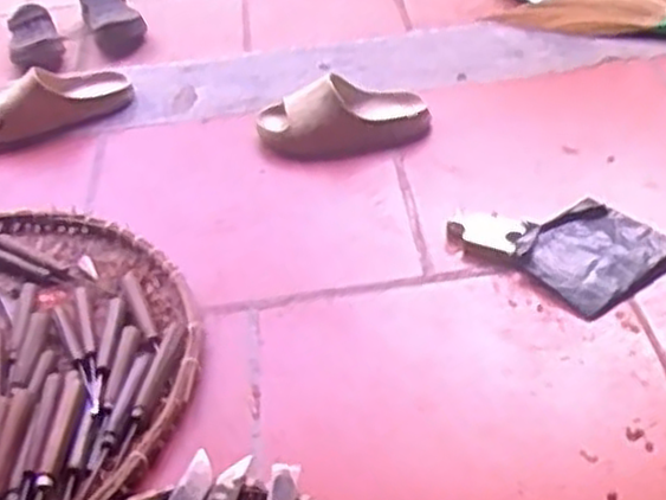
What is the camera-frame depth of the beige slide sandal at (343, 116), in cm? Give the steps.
Edge pixels: (257, 131), (426, 104)
Real span across the view ~ 23.8 cm
Apparent span = sqrt((426 - 257)**2 + (131 - 104)**2) = 171 px
Focal length ~ 900 px
Distance from the camera = focal length * real span / apparent span = 900 * 23.8 / 171 = 125.3 cm
